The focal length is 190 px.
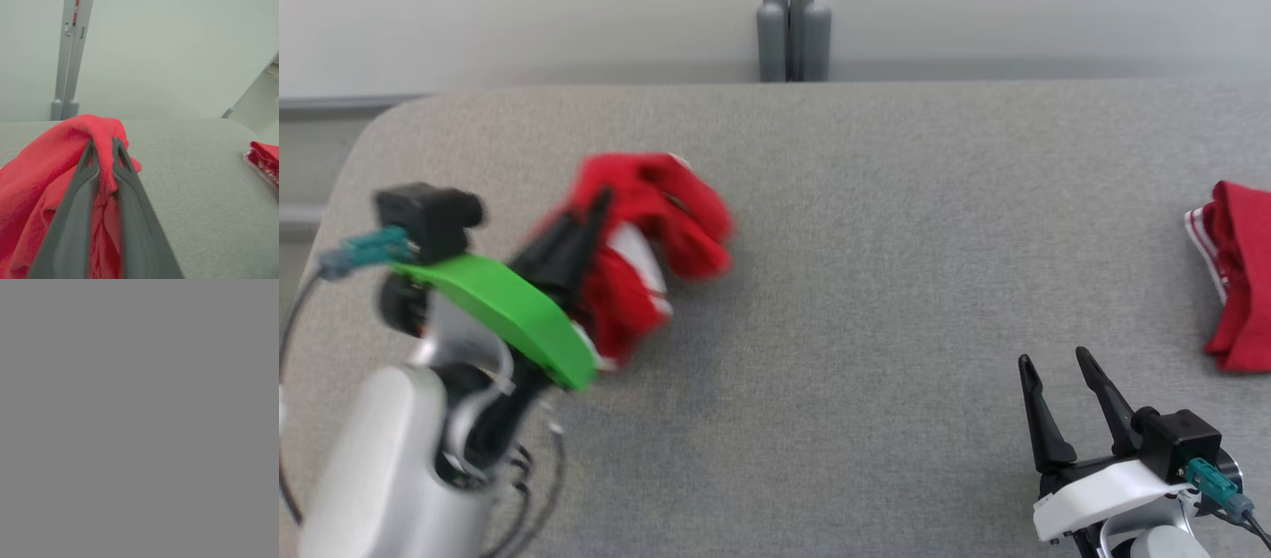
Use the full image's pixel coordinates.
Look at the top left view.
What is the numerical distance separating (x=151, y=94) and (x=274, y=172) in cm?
51.3

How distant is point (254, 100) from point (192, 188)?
307.9cm

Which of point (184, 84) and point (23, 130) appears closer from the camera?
point (23, 130)

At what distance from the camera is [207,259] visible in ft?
1.00

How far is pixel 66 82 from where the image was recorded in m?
0.62

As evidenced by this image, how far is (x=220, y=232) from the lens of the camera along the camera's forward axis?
347mm

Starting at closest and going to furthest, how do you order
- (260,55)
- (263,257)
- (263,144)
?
(263,257)
(263,144)
(260,55)

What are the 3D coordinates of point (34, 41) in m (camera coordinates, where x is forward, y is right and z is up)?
(0.485, -0.298, 0.286)

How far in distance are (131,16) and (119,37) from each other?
0.226 feet

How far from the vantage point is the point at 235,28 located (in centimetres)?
79.6

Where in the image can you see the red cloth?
(26, 193)

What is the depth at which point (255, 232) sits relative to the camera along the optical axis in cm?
38.4

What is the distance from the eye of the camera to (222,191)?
1.394ft

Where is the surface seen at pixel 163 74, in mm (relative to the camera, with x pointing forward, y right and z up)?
(798, 95, 267)

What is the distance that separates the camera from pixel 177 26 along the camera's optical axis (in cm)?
67.2

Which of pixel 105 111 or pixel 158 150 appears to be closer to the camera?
pixel 158 150

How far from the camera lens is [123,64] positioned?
0.68 m

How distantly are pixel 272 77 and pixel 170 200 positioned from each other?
15.496ft
